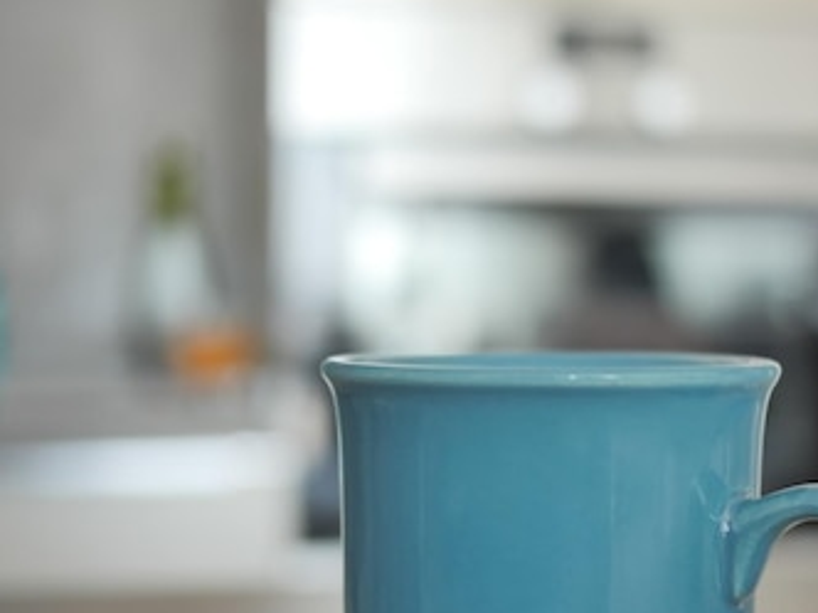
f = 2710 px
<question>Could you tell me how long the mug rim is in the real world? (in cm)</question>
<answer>About 8.6 centimetres.</answer>
